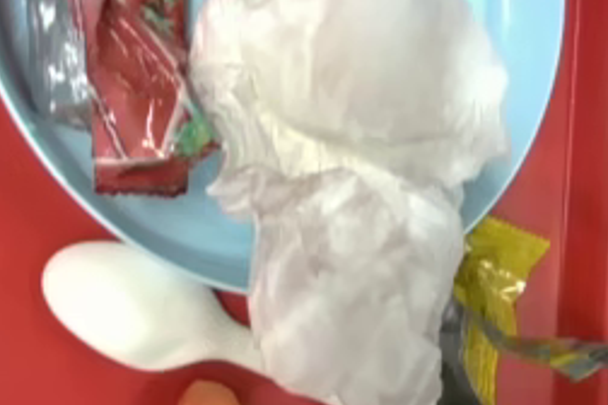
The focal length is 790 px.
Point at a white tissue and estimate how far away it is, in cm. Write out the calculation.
Location: (348, 73)
Opposite edges: (257, 225), (505, 148)
Apparent size = sqrt((505 - 257)**2 + (225 - 148)**2) = 260 px
True size ~ 6.5 cm
Distance from the camera = focal length * true size / apparent size = 790 * 6.5 / 260 = 19.8 cm
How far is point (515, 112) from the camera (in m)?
0.262
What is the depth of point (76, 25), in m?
0.178
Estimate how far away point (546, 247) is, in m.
0.283
